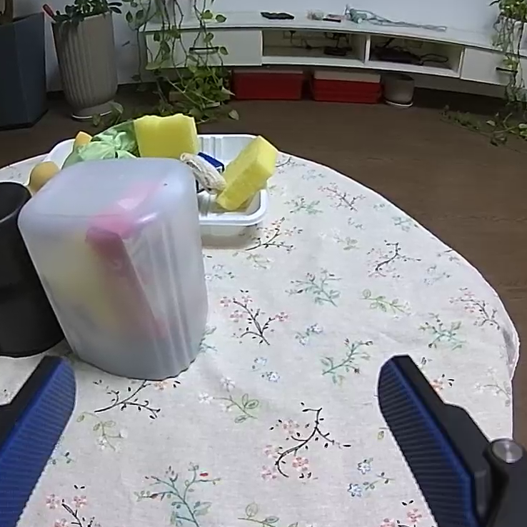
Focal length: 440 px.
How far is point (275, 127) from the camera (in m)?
1.78
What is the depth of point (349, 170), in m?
1.49
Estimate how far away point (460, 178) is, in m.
1.45
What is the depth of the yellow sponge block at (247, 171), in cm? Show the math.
Real size ≈ 8.3 cm
Edges: (217, 204), (273, 146)
Size in the image = sqrt((273 - 217)^2 + (204 - 146)^2) = 81 px
Depth = focal length * real size / size in the image = 440 * 8.3 / 81 = 45.1 cm
